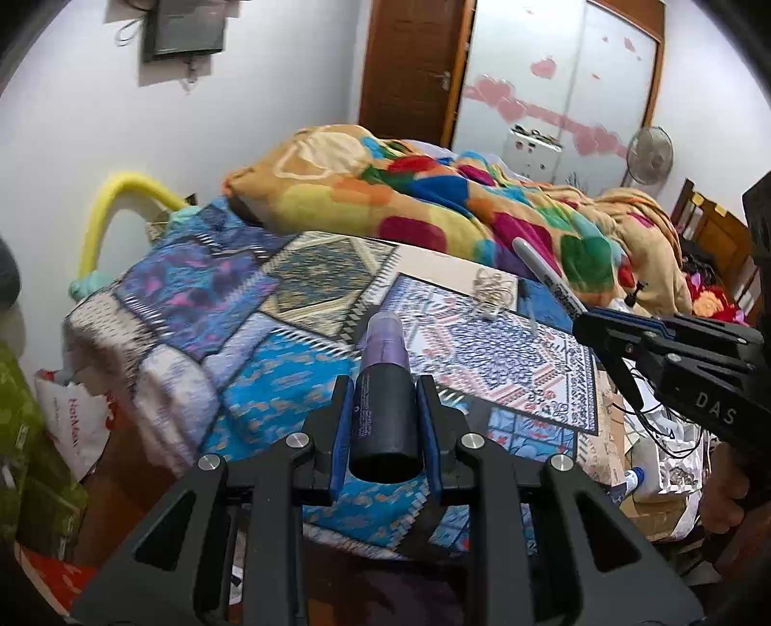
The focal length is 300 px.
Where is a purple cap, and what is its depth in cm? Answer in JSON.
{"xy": [385, 345], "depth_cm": 12.9}
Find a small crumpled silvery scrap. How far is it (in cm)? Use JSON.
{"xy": [492, 294], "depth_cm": 44.9}
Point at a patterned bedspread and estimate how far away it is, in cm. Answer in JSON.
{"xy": [289, 385], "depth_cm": 30.1}
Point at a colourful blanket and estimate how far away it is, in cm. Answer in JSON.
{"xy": [434, 202], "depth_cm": 59.8}
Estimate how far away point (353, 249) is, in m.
0.507
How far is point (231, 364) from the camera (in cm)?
30.6
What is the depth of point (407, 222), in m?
0.558
